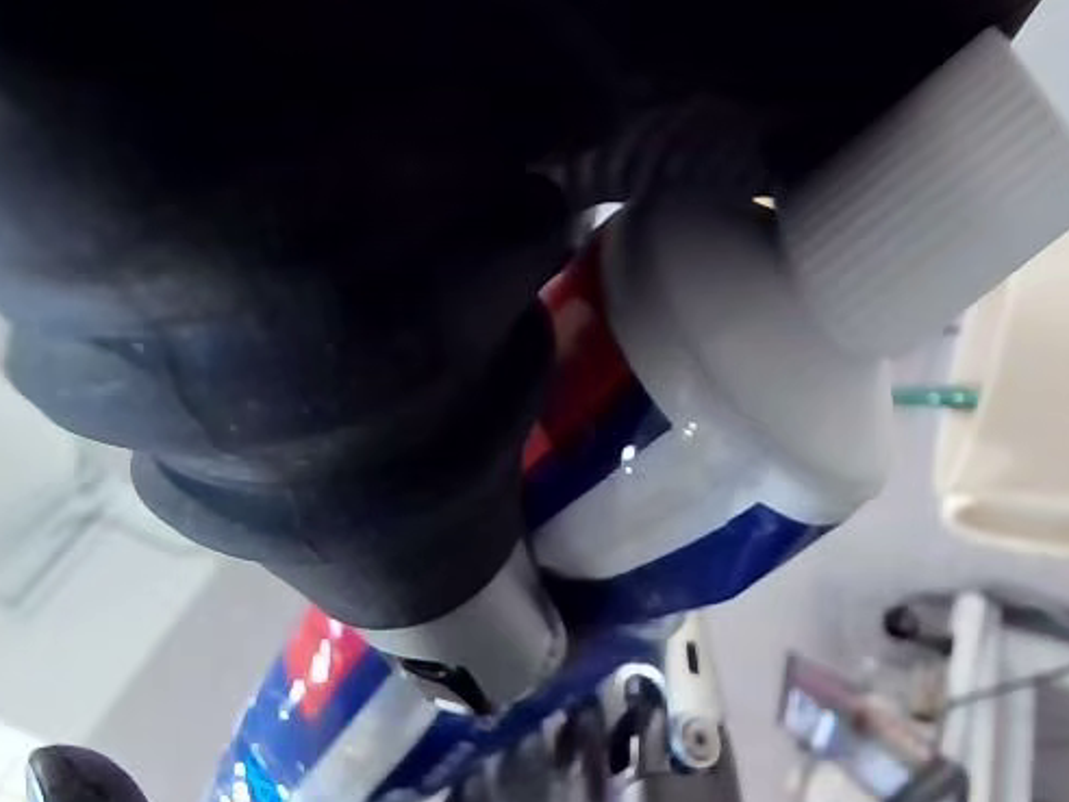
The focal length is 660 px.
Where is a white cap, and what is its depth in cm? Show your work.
Position in the image: (970, 177)
Endpoints: (871, 127), (993, 285)
Apparent span = sqrt((993 - 871)^2 + (285 - 127)^2) = 200 px
Actual span ≈ 2.1 cm
Distance = focal length * actual span / apparent span = 660 * 2.1 / 200 = 6.9 cm
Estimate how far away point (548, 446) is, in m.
0.09
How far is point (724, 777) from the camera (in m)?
0.17
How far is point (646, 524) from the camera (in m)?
0.09
